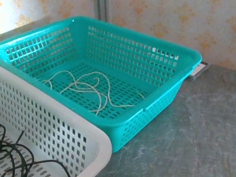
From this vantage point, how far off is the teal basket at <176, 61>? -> 47.3cm
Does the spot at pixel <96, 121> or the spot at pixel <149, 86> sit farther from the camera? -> The spot at pixel <149, 86>
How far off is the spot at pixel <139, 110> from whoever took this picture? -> 31.3cm
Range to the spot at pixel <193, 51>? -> 44.7cm
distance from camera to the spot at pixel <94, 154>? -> 28.0cm
